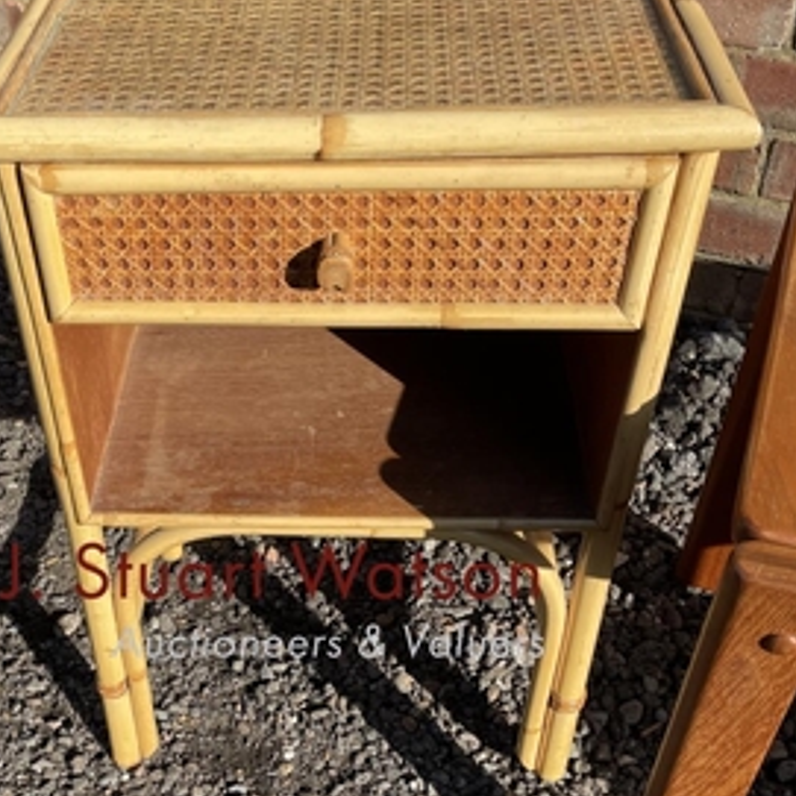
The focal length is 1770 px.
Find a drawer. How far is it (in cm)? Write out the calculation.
Position in the image: (351, 245)
Opposite edges: (39, 245), (656, 239)
Size in pixels = sqrt((656 - 39)^2 + (245 - 239)^2) = 617 px
Actual size ≈ 38.2 cm
Distance = focal length * actual size / size in pixels = 1770 * 38.2 / 617 = 109.6 cm
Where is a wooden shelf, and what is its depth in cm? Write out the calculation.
Position in the image: (345, 427)
Opposite edges: (110, 421), (580, 433)
Size in pixels = sqrt((580 - 110)^2 + (433 - 421)^2) = 470 px
Actual size ≈ 35.2 cm
Distance = focal length * actual size / size in pixels = 1770 * 35.2 / 470 = 132.6 cm
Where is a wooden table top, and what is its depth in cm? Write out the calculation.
Position in the image: (362, 48)
Opposite edges: (4, 54), (715, 42)
Size in pixels = sqrt((715 - 4)^2 + (54 - 42)^2) = 711 px
Actual size ≈ 45.5 cm
Distance = focal length * actual size / size in pixels = 1770 * 45.5 / 711 = 113.3 cm
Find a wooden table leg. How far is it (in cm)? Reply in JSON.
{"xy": [715, 744], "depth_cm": 114.2}
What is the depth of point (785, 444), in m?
1.069
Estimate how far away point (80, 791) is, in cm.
149.7
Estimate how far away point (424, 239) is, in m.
1.091
